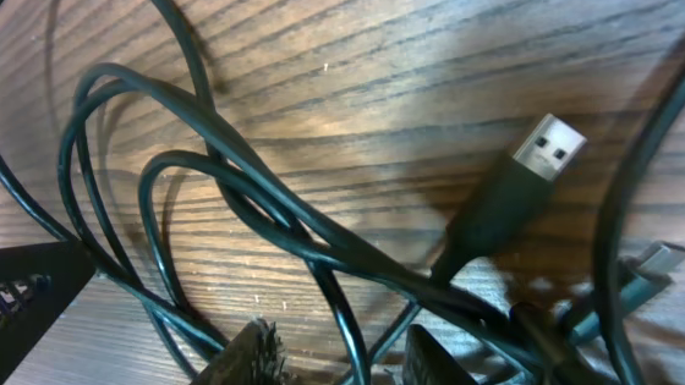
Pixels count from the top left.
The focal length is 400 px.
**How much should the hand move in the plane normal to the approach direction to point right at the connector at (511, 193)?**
Go 41 millimeters to the right and 32 millimeters up.

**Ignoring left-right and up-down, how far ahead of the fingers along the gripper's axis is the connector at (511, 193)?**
Close to 16 millimeters.

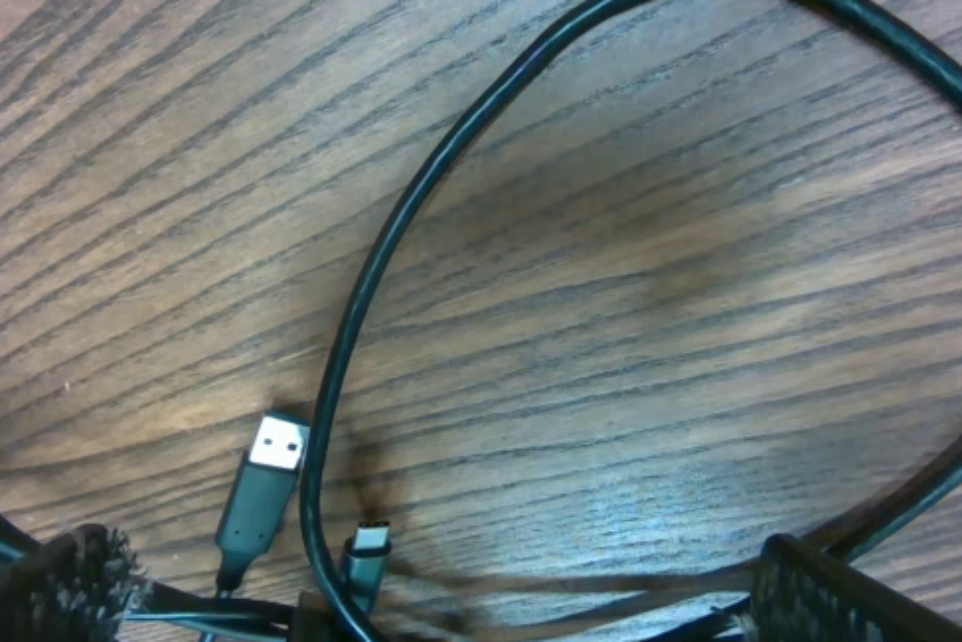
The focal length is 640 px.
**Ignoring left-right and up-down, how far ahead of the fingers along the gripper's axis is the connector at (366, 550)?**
Close to 52 millimeters.

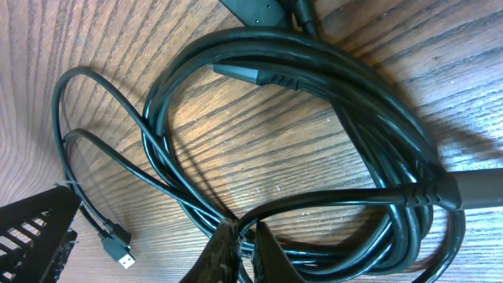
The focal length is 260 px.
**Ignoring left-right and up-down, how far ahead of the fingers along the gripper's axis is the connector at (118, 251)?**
Close to 116 millimeters.

